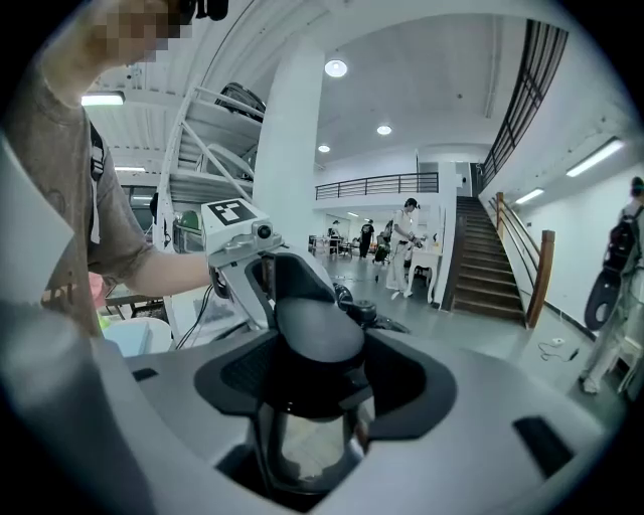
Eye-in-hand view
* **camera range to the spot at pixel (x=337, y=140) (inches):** 226.5
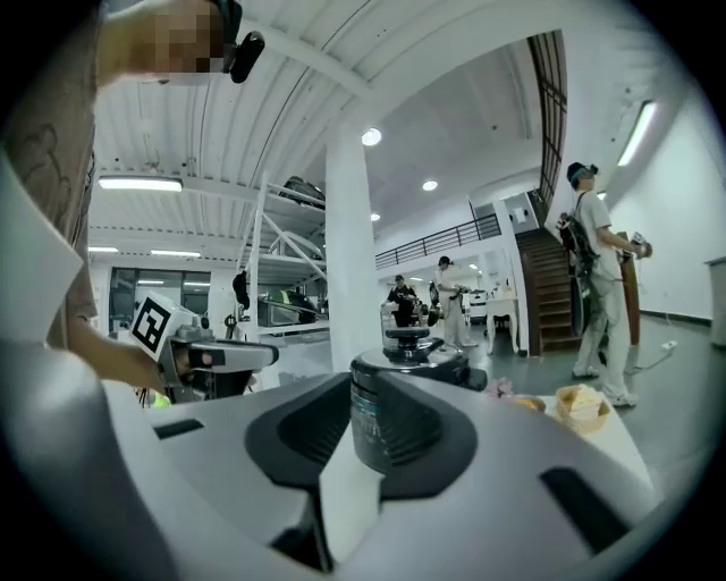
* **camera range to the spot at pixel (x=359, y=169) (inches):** 46.4
